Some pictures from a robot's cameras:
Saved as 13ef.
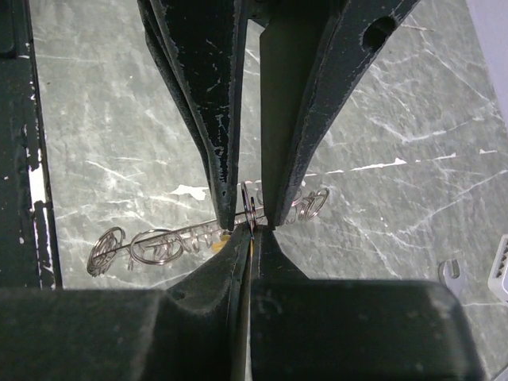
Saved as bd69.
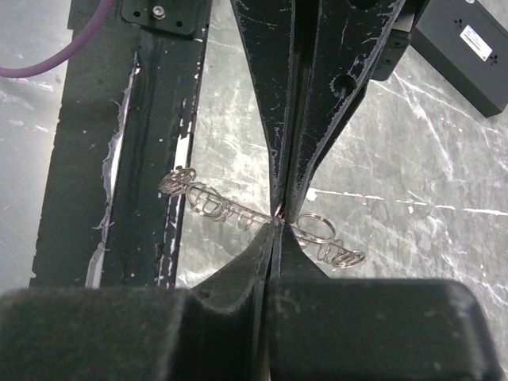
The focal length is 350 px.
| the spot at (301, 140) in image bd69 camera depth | 13.4cm. |
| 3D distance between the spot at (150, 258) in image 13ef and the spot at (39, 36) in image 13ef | 23.5cm. |
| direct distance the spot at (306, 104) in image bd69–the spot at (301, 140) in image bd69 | 1.6cm. |
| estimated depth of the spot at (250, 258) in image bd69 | 10.2cm. |
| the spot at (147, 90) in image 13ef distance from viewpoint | 35.8cm. |
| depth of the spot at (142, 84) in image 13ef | 35.7cm. |
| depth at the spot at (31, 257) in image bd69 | 32.1cm. |
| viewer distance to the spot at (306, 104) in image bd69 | 12.3cm. |
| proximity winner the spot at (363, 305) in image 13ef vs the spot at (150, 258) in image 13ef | The spot at (363, 305) in image 13ef. |
